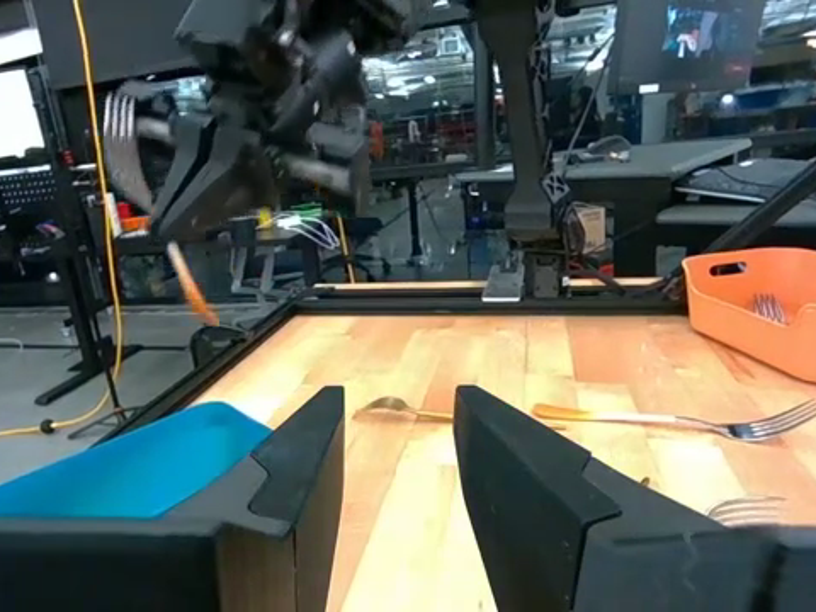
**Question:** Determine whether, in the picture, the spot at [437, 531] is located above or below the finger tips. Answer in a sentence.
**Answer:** The spot at [437, 531] appears below the finger tips in the picture.

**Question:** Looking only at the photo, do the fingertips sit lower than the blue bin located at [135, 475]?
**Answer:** No.

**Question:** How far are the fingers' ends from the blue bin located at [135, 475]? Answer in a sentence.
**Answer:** Measured at the fingertips, my distance to the blue bin located at [135, 475] is 0.370m.

